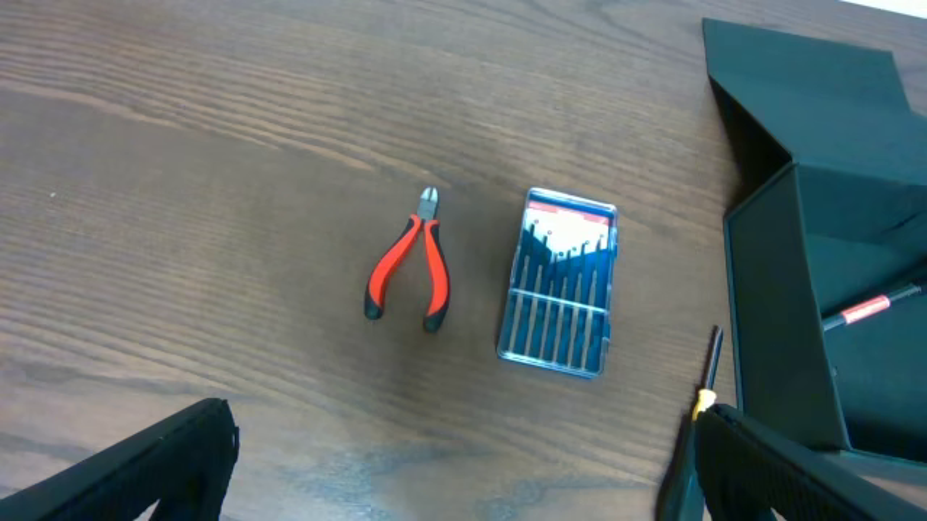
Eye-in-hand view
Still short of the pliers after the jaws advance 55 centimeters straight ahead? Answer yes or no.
no
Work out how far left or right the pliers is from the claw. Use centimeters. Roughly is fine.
Close to 3 centimeters left.
